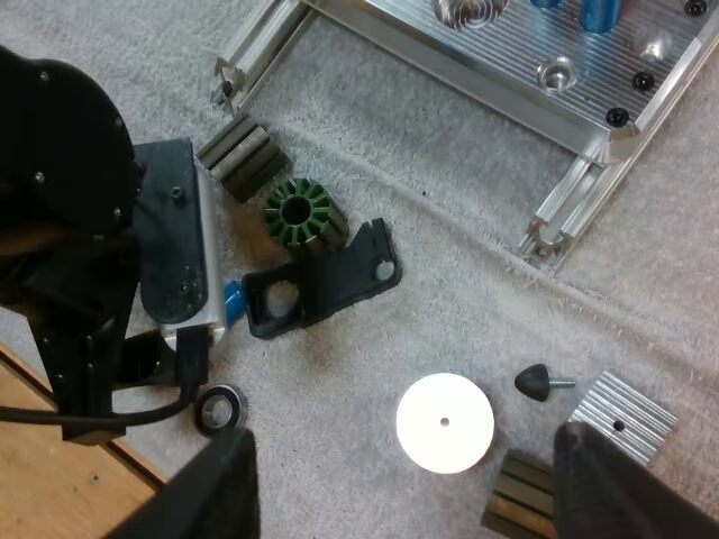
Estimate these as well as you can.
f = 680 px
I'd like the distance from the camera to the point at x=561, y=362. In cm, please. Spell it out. thirty-seven centimetres
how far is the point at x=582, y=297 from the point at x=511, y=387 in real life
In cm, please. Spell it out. six centimetres
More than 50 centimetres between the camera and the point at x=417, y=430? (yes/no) no
